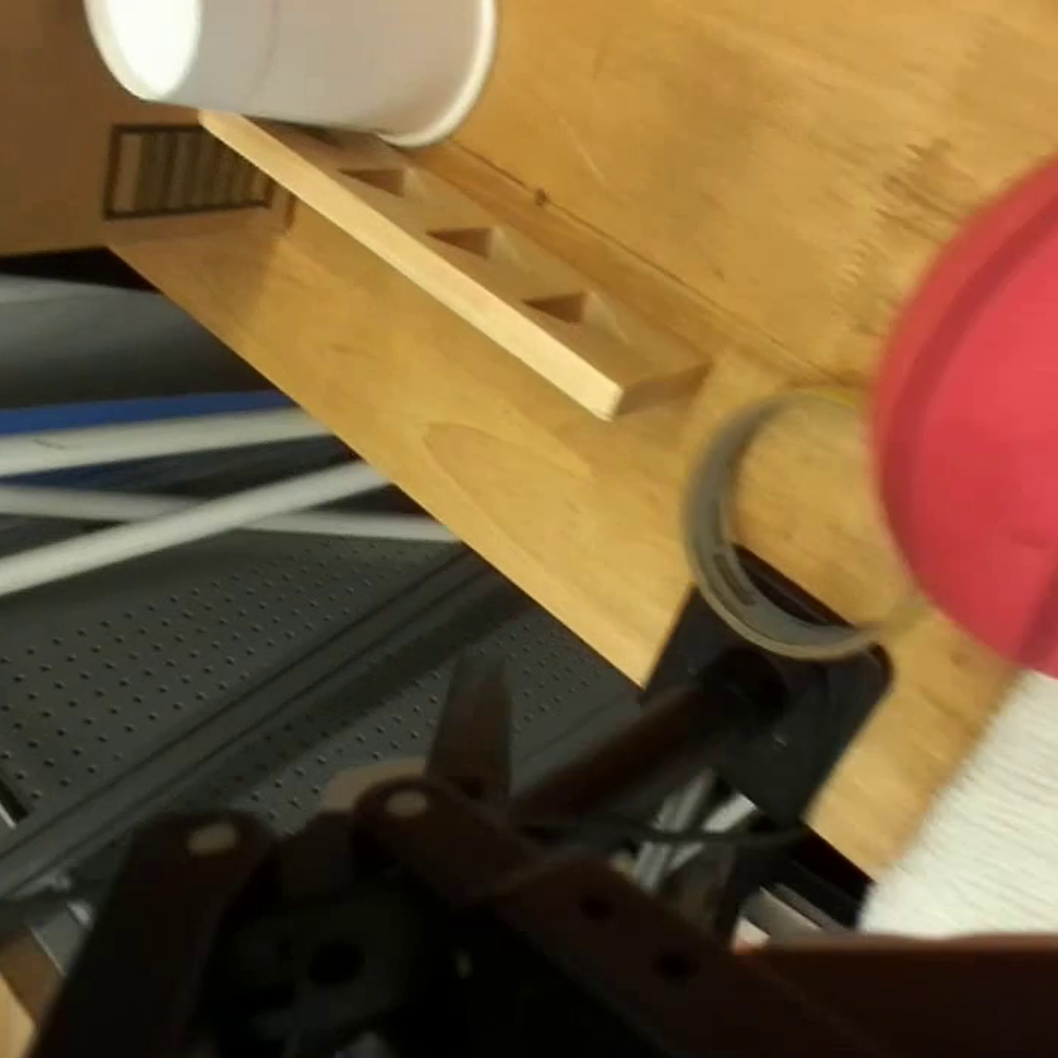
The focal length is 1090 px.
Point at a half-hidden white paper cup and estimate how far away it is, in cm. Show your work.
Pixel: (370, 64)
Endpoints: (112, 73), (488, 73)
Span in pixels = 488 - 112 = 376 px
True span ~ 12.4 cm
Depth = focal length * true span / span in pixels = 1090 * 12.4 / 376 = 35.9 cm
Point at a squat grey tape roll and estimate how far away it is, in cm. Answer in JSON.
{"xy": [802, 639], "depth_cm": 35.0}
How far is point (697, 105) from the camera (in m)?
0.342
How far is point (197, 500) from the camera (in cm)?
119.2
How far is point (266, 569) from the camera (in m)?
1.282
